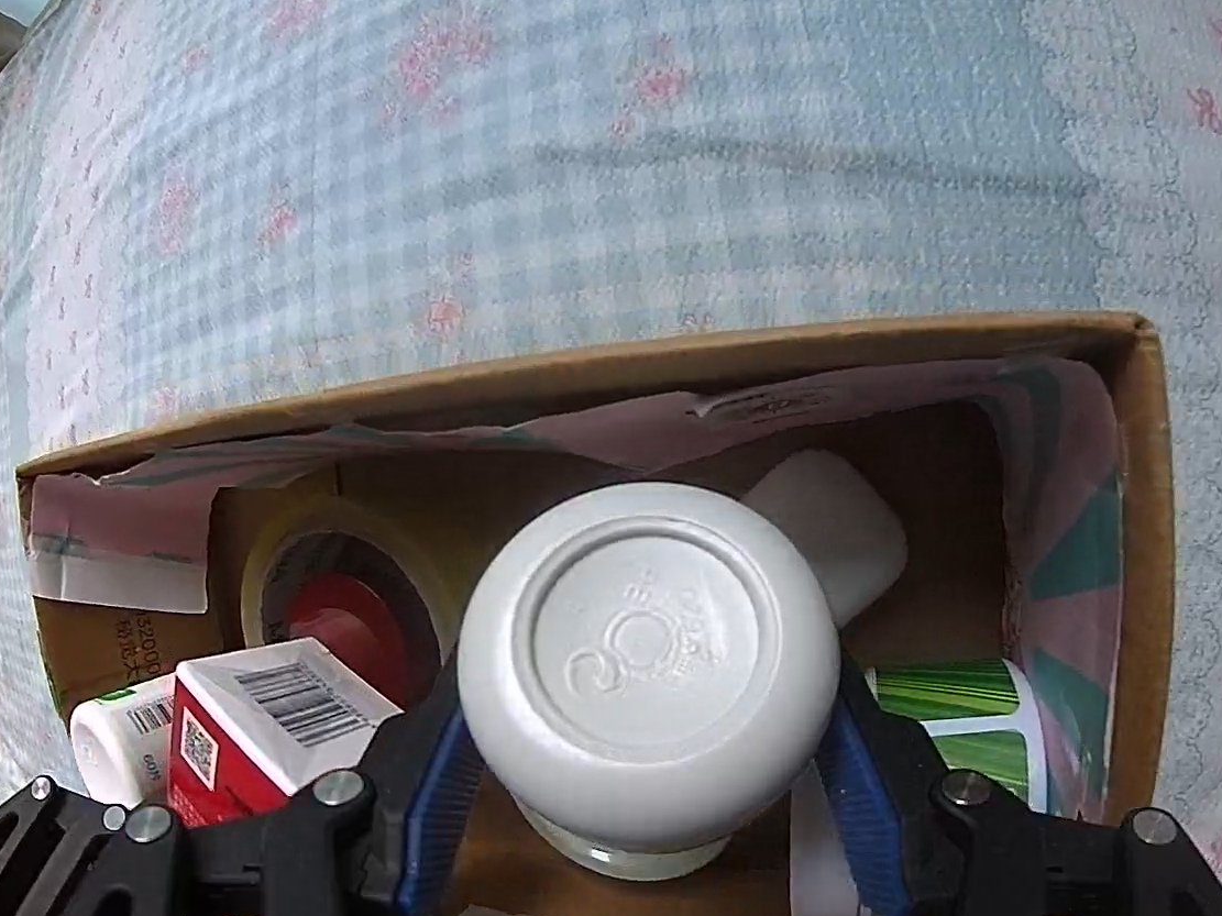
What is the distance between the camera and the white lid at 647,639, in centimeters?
Somewhere near 8.3 cm.

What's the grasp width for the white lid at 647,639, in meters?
I'd say 0.049 m.

